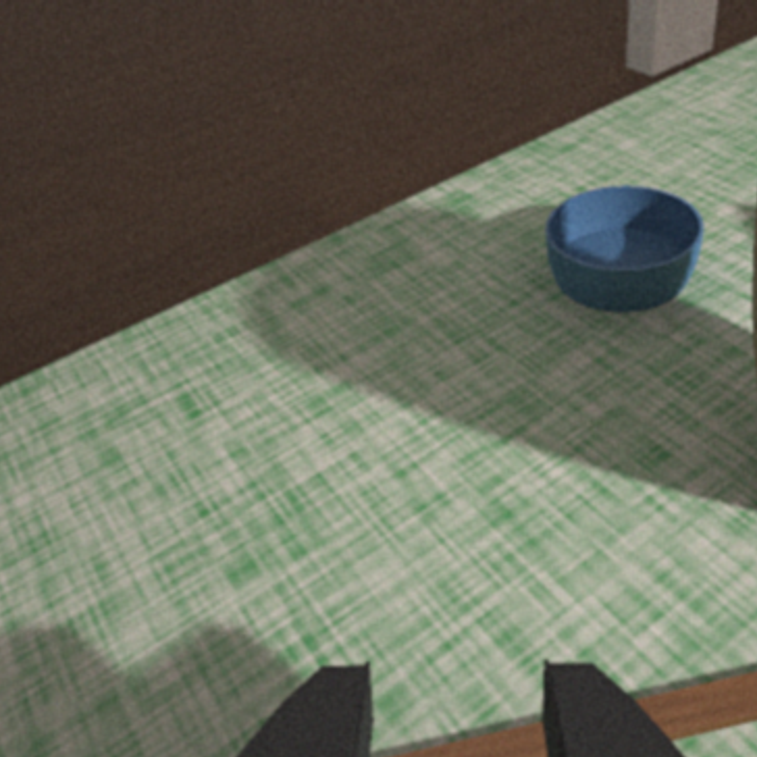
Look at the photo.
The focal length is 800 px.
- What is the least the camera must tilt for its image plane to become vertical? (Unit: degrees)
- 41°
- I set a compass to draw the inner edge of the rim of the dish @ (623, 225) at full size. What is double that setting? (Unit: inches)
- 2.0 in
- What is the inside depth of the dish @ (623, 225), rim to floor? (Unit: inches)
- 0.6 in
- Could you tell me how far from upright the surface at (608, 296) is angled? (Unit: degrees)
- 10°
